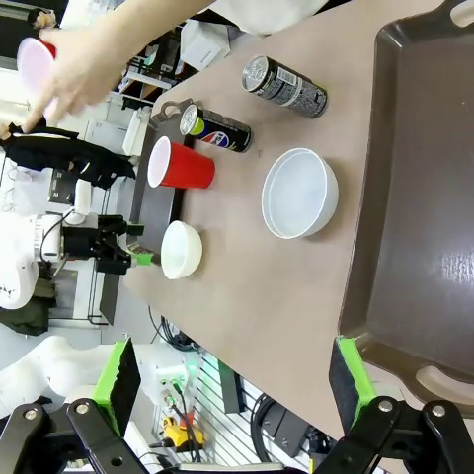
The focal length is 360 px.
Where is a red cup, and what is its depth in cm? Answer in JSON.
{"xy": [177, 167], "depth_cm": 61.4}
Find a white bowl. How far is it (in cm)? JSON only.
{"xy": [299, 195], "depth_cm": 47.1}
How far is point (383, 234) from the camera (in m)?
0.362
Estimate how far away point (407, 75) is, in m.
0.343
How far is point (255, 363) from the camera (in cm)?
51.7
